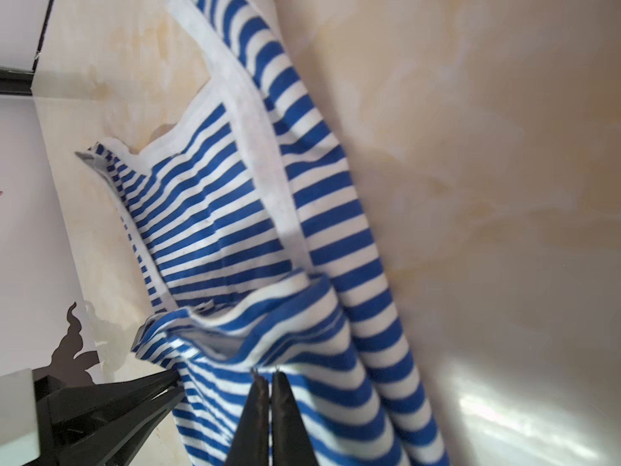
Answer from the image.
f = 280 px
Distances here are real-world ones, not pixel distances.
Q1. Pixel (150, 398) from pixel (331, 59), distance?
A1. 9.6in or so.

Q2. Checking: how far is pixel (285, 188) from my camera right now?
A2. It's 3.9in away.

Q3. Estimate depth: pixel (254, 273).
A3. Looks like 5.3in.

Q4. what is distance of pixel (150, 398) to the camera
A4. That's 8.1in.

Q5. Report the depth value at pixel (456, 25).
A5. Somewhere near 2.8in.

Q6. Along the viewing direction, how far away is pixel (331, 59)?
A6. I'd estimate 3.5in.

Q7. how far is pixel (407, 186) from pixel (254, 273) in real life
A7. That's roughly 3.1in.

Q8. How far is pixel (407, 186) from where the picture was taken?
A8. 3.4in, roughly.

